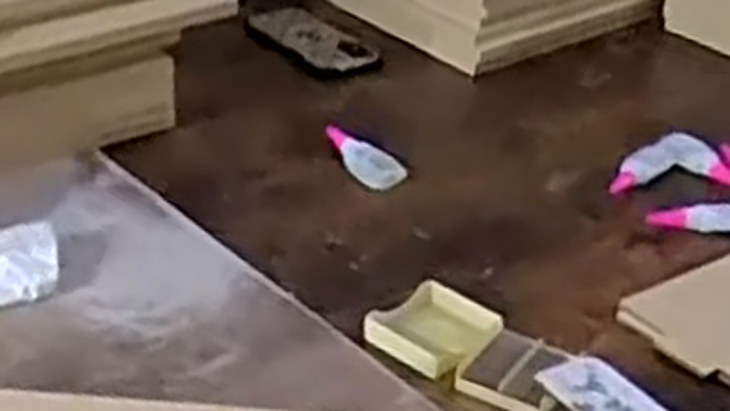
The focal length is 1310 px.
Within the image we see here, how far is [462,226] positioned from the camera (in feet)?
3.826

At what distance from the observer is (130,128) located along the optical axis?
1247 millimetres

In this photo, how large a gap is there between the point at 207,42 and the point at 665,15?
0.551 meters

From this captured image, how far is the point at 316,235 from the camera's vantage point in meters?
1.073

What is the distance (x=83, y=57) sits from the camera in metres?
1.188

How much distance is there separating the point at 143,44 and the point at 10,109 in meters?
0.135

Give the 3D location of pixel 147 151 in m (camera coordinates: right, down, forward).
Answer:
(-0.206, -0.052, 1.236)

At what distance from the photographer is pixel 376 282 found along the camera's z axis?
1.065 meters

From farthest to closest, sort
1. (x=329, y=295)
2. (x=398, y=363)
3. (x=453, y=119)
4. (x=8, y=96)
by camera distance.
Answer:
(x=453, y=119), (x=8, y=96), (x=329, y=295), (x=398, y=363)

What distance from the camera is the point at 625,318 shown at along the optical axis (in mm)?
1015

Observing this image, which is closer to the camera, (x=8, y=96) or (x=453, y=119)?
(x=8, y=96)

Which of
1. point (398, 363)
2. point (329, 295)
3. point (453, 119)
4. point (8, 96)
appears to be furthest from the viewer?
point (453, 119)

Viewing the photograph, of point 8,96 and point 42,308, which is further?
point 8,96

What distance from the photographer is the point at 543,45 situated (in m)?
1.452

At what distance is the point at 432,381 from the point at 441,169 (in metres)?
0.360

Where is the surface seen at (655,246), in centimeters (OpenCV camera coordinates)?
(24.7, 3.5, 111.3)

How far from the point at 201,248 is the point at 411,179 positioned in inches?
9.49

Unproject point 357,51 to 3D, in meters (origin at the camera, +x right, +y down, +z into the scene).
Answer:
(-0.008, -0.168, 1.421)

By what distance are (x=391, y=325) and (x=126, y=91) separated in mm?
405

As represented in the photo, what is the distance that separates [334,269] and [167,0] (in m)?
0.324

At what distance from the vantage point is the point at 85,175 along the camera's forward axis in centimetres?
111.9

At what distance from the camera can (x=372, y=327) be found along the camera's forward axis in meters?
0.960

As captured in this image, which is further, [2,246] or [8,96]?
[8,96]
